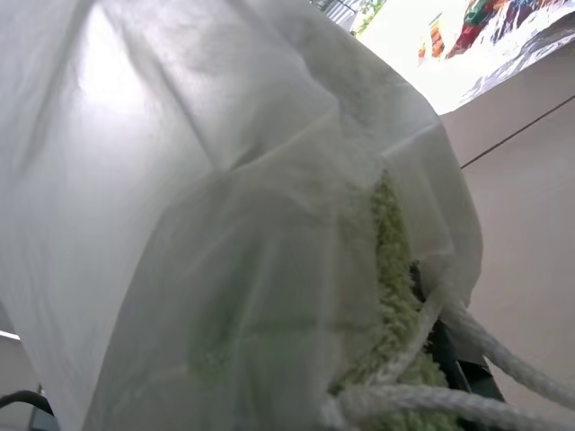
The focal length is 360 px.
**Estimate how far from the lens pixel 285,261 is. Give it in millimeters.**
80 millimetres

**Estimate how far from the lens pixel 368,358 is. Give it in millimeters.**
76 millimetres

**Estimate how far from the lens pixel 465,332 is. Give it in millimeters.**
86 millimetres

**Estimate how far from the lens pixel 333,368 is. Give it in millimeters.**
76 millimetres

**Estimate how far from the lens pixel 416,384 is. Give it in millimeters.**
76 millimetres

